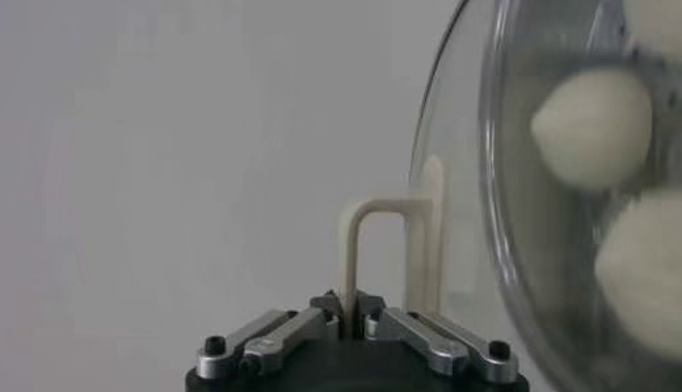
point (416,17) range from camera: 50.3 centimeters
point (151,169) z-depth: 50.7 centimeters
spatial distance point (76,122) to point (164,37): 14.6 centimeters
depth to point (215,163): 52.1 centimeters
